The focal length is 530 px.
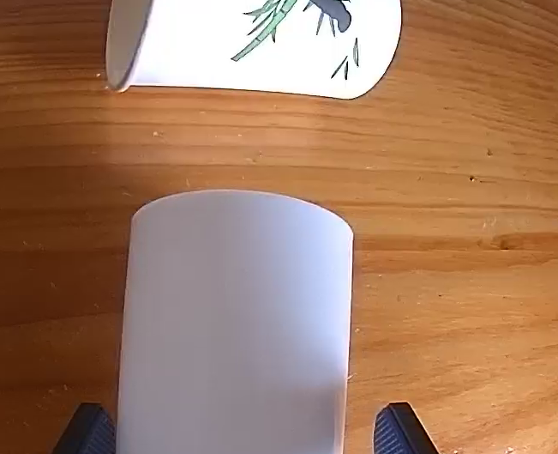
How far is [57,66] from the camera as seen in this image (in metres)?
0.170

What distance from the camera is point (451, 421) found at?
0.611 feet

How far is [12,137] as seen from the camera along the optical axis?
15.7cm

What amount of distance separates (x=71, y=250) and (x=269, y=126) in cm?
8.4

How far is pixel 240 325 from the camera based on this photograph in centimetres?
10.2

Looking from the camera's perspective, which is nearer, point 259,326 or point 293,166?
point 259,326

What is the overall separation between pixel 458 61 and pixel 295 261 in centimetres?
18.7

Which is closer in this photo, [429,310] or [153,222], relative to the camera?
[153,222]

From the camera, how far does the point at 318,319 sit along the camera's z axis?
0.360 feet

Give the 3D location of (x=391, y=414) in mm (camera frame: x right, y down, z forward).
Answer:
(25, 40, 109)

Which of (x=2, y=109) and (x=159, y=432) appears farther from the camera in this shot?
(x=2, y=109)

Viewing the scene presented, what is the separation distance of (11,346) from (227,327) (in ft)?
0.261

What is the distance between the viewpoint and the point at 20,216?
151 mm

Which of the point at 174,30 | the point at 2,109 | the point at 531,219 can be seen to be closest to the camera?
the point at 174,30

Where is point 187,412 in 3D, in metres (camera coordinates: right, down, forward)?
(-0.018, 0.037, 0.099)

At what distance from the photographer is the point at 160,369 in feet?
0.339

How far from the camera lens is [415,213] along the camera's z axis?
0.207 metres

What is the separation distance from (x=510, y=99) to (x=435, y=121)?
0.206 feet

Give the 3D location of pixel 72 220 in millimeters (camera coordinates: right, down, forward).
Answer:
(-65, -3, 157)

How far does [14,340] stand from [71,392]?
23 millimetres

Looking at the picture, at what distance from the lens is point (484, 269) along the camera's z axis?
0.698 feet

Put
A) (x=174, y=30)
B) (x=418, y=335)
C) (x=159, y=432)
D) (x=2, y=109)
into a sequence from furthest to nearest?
1. (x=418, y=335)
2. (x=2, y=109)
3. (x=174, y=30)
4. (x=159, y=432)

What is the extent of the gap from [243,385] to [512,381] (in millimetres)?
152
